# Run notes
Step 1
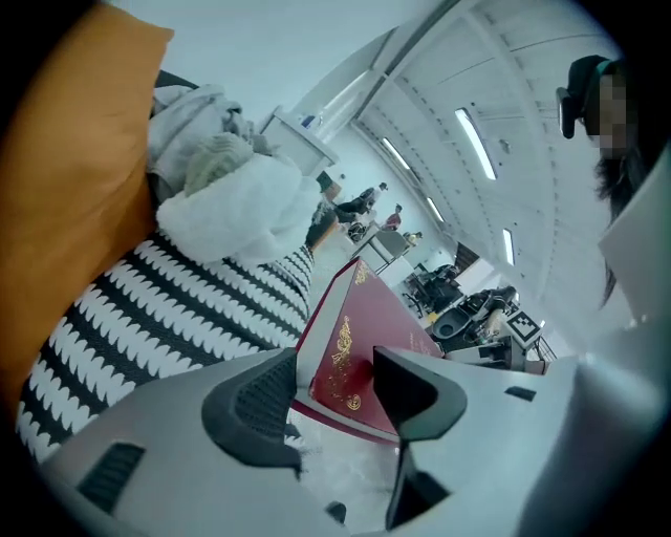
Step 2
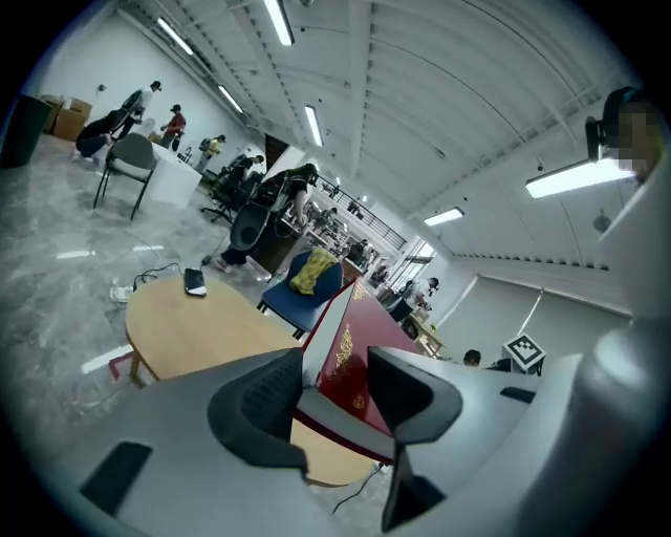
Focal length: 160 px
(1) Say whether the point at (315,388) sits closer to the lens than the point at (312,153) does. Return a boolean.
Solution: true
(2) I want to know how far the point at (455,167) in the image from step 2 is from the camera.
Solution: Judging by eye, the point at (455,167) in the image from step 2 is 1678 millimeters from the camera.
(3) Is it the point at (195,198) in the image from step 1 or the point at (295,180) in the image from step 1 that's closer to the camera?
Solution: Between the point at (195,198) in the image from step 1 and the point at (295,180) in the image from step 1, the one more in the foreground is the point at (195,198) in the image from step 1.
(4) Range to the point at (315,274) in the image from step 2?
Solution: Along the camera's viewing axis, the point at (315,274) in the image from step 2 is 1185 millimeters out.
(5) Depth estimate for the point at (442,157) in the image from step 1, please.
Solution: The camera is separated from the point at (442,157) in the image from step 1 by 2748 millimeters.
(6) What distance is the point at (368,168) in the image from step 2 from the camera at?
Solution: The depth of the point at (368,168) in the image from step 2 is 3293 millimeters.
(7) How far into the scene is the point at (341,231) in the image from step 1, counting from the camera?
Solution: Relative to the camera, the point at (341,231) in the image from step 1 sits at a depth of 3199 millimeters.
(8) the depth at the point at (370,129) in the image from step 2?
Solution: The point at (370,129) in the image from step 2 is at a depth of 2118 millimeters.
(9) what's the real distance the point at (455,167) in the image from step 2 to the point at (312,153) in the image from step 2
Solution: distance from the point at (455,167) in the image from step 2 to the point at (312,153) in the image from step 2 is roughly 3712 millimeters
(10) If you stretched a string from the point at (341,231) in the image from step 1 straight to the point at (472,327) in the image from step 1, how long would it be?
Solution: The segment joining the point at (341,231) in the image from step 1 and the point at (472,327) in the image from step 1 has a length of 2784 millimeters.
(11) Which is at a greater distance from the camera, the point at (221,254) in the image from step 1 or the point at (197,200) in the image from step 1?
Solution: Comparing the point at (197,200) in the image from step 1 and the point at (221,254) in the image from step 1, the more distant object is the point at (221,254) in the image from step 1.
